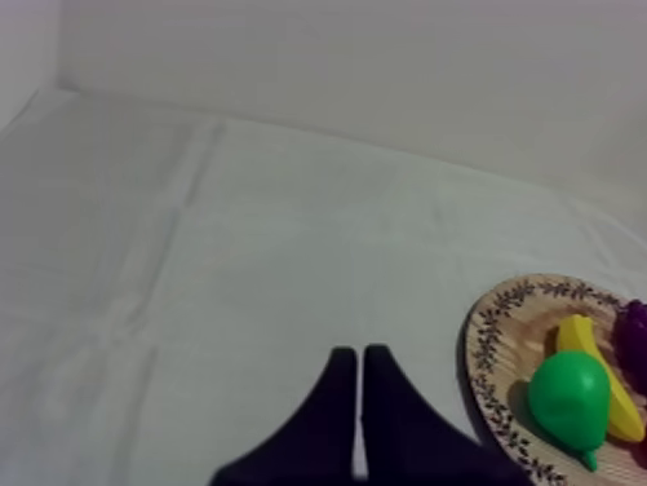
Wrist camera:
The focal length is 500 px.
viewer distance to the surface at (552, 114): 0.67 metres
the surface at (187, 163) ↔ the surface at (82, 58) distance: 0.27 metres
more distant of the surface at (82, 58) / the surface at (605, 318): the surface at (82, 58)
the surface at (124, 182) camera range: 0.49 metres
camera proximity the surface at (187, 163) vs the surface at (317, 309): the surface at (317, 309)
depth of the surface at (428, 79): 0.64 metres
d(the surface at (428, 79), the surface at (552, 114)): 0.20 metres
